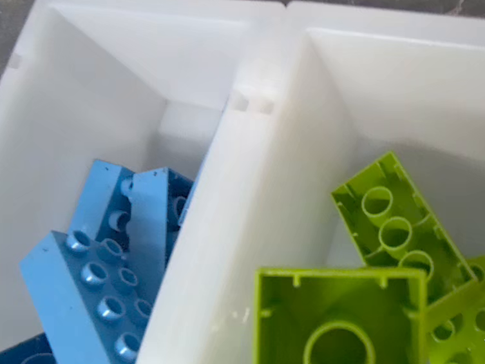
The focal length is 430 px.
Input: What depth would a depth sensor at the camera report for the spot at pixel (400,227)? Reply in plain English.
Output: Measured from the camera, the spot at pixel (400,227) is 0.151 metres away.
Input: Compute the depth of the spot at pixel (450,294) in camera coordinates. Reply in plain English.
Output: Seen from the camera, the spot at pixel (450,294) lies at a depth of 0.138 metres.
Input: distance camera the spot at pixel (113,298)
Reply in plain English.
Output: The spot at pixel (113,298) sits 0.176 metres from the camera.
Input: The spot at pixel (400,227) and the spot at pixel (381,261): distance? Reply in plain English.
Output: A string stretched from the spot at pixel (400,227) to the spot at pixel (381,261) would measure 0.014 metres.
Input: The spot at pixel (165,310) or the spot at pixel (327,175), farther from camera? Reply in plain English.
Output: Of the pair the spot at pixel (165,310) and the spot at pixel (327,175), the one farther out is the spot at pixel (327,175).
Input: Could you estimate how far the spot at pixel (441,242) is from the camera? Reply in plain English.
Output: The spot at pixel (441,242) appears at a camera distance of 0.144 metres.
